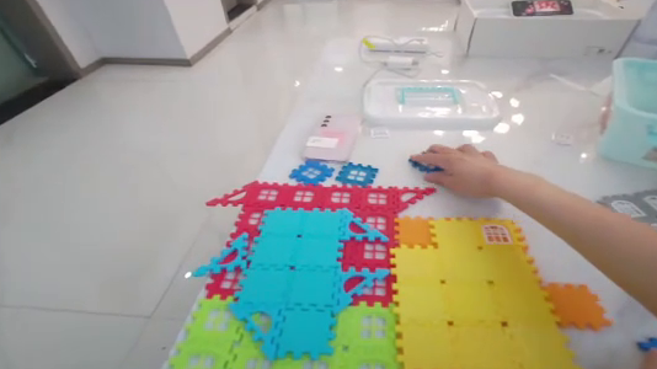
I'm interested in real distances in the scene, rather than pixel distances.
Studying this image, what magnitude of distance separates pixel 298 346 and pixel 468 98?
57.6 cm

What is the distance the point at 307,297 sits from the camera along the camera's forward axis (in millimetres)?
407

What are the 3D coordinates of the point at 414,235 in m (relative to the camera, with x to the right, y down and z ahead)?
(0.100, 0.074, 0.453)

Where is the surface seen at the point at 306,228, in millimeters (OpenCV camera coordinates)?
(-24, 65, 473)

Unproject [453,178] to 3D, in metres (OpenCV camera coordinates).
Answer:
(0.154, -0.011, 0.463)

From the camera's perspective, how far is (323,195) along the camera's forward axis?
20.42 inches

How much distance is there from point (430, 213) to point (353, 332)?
0.628ft

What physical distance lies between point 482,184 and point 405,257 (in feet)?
0.44

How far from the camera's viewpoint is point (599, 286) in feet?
1.30

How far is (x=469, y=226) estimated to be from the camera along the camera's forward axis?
456 millimetres

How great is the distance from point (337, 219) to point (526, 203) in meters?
0.21

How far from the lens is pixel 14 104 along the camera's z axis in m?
2.59

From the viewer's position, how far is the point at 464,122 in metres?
0.62

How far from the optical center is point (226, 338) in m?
0.39

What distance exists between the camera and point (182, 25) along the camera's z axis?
2292 millimetres

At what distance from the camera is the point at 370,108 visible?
667 mm

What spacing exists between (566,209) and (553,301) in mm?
119
